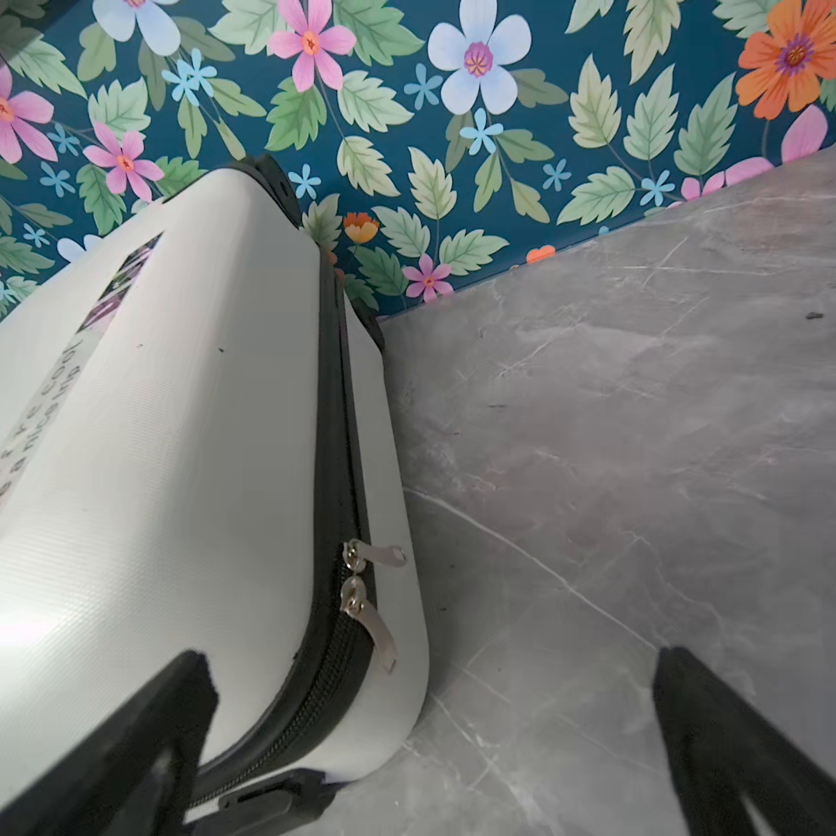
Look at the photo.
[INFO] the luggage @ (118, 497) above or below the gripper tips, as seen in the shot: Above.
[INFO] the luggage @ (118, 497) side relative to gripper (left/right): Left.
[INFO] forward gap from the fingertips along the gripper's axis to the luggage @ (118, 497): 5.2 centimeters.
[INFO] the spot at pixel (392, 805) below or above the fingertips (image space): Below.
